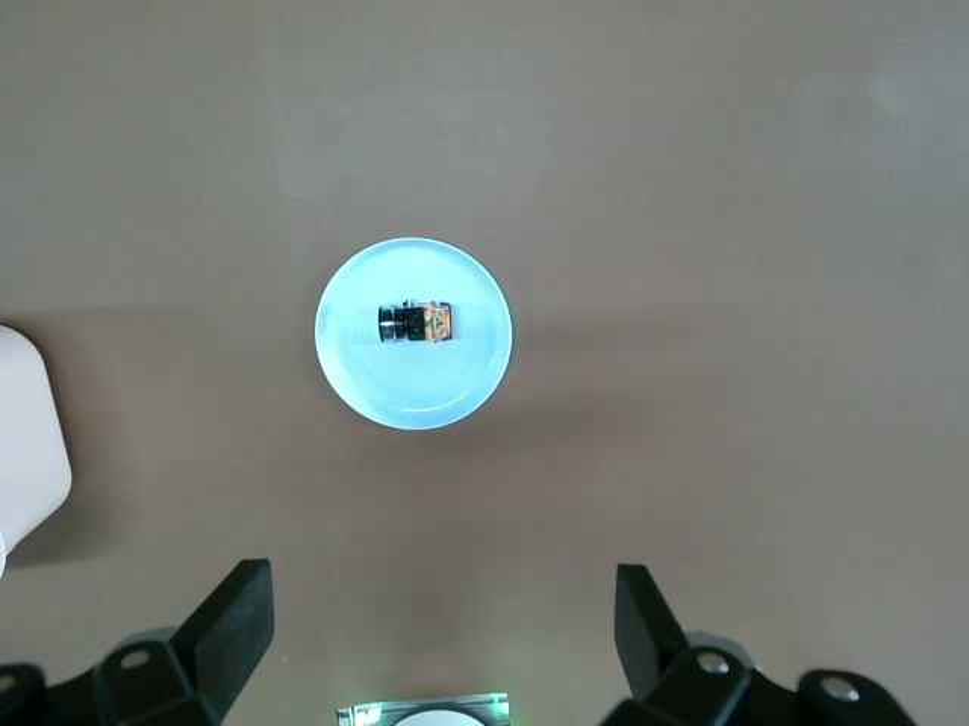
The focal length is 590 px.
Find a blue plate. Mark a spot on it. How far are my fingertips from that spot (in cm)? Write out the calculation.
Where the fingertips would meet: pixel (449, 578), depth ≈ 16.4 cm
Blue plate: pixel (412, 384), depth ≈ 57.9 cm
Ahead = object depth − fingertip depth = 57.9 − 16.4 = 41.5 cm
Right of the fingertips ≈ -6.4 cm
Down from the fingertips ≈ -4.0 cm
Distance = √(ahead² + right² + down²) = √(41.5² + (-6.4)² + (-4.0)²) = 42.2 cm
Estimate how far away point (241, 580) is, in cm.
13.5
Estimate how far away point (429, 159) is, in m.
0.533
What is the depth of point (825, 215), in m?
0.565
